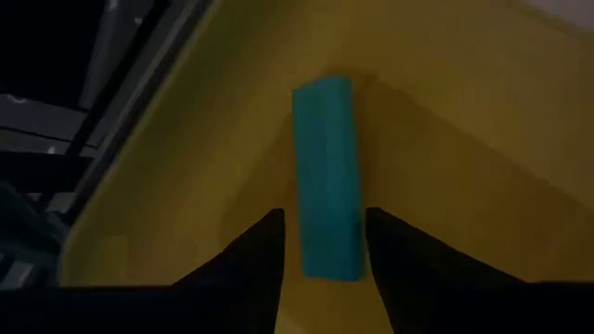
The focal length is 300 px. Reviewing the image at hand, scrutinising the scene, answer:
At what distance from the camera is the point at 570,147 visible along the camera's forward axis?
10.7 cm

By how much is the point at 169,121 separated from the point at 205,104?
0.021m

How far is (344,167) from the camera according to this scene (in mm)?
114

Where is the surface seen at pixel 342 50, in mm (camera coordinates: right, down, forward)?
(19, -53, 133)

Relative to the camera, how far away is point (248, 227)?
14.0cm

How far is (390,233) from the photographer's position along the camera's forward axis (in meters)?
0.083

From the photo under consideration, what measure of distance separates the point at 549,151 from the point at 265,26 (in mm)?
129

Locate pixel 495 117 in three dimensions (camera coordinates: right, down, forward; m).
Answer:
(0.075, -0.020, 0.114)

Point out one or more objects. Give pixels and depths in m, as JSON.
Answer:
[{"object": "cyan block", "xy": [327, 176], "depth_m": 0.115}]

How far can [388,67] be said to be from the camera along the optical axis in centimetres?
12.7

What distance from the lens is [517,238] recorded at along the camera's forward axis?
110mm

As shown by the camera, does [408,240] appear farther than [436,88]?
No

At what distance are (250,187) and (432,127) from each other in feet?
0.271

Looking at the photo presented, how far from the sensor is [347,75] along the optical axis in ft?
0.431

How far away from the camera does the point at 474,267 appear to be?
6.3 centimetres

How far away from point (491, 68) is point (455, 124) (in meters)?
0.026

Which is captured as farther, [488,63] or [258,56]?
[258,56]

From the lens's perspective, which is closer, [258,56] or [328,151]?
[328,151]
